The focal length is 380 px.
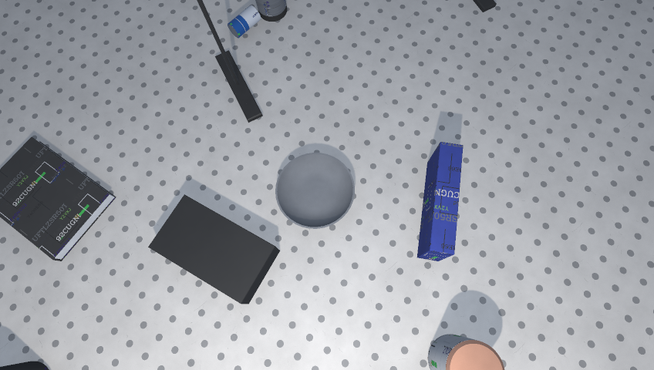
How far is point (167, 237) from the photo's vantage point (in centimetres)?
59.5

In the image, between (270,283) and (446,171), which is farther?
(270,283)

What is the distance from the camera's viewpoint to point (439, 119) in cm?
70.2

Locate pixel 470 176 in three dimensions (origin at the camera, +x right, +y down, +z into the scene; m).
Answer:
(0.252, -0.016, 0.668)

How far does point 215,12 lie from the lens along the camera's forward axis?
0.79 meters

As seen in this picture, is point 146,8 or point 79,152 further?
point 146,8

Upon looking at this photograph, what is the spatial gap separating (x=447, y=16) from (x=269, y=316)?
26.36 inches

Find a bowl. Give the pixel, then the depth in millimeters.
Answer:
[315,190], 664 millimeters

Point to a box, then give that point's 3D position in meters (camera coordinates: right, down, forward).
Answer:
(215,250), at (-0.173, 0.101, 0.587)

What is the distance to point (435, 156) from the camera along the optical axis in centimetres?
61.2

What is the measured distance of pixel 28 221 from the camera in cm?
64.3

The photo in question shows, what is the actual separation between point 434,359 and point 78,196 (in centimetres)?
63.7

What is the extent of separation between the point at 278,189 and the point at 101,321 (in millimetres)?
355

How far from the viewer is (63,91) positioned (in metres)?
0.74

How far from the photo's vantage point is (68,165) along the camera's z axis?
0.67m

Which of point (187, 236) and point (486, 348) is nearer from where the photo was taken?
point (486, 348)

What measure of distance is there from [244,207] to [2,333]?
43.1 cm

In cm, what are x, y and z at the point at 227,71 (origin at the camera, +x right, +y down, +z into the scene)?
(-19.3, -22.0, 73.3)

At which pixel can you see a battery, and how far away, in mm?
[244, 21], 746 mm

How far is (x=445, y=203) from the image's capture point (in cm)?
55.9
